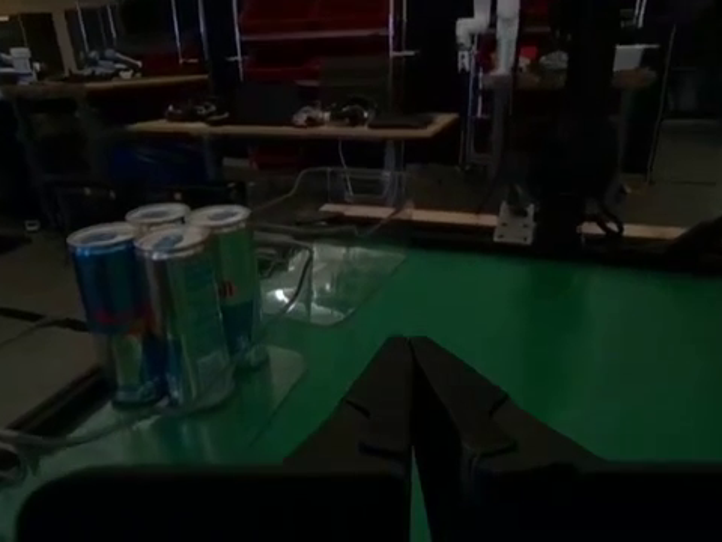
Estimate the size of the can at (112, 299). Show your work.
Actual size ≈ 14.4 cm
Edges: (99, 225), (131, 405)
Apparent size = √((131 − 99)² + (405 − 225)²) = 183 px
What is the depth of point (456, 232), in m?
0.703
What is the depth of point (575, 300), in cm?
53.0
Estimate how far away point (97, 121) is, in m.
3.037
